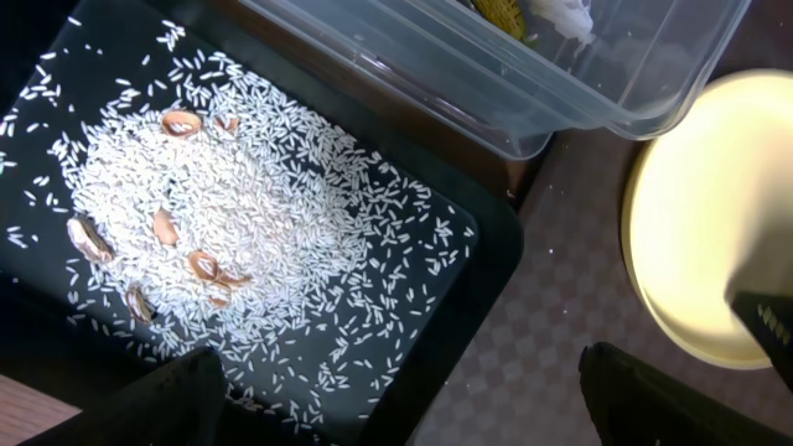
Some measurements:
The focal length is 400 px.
Prompt: What lateral correction lines the TCP up with the black tray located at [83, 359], in centimeters?
Response: left by 16.6

Prompt: If the hand keeps moving straight where it points, how far until the fingertips are level with the yellow plate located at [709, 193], in centimeters? Just the number.
Response: 17.7

Prompt: In the direction the gripper is pointing, how far off is the black tray, in centimeters? Just the number.
Response: 8.5

Prompt: Left or right of the claw is the yellow plate?
Response: right

